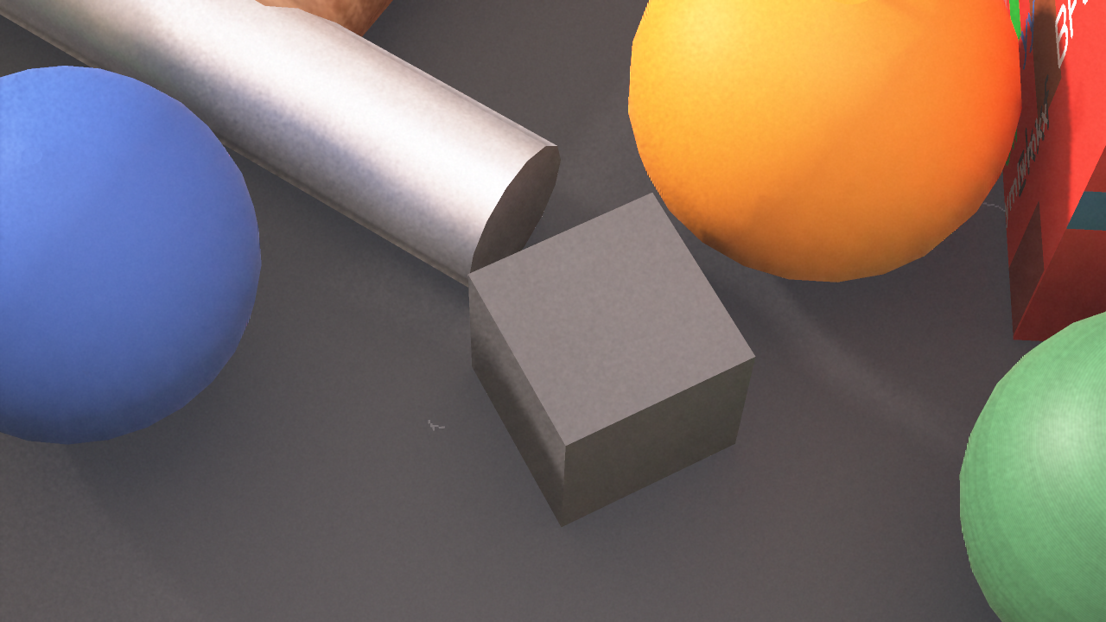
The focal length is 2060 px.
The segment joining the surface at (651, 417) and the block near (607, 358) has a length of 11 millimeters.
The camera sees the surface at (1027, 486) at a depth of 278 millimeters.
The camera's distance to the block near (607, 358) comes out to 301 millimeters.
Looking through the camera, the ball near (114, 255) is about 285 millimeters away.
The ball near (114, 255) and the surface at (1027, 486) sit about 129 millimeters from each other.
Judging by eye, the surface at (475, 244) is 321 millimeters from the camera.
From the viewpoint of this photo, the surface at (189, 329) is 294 millimeters away.
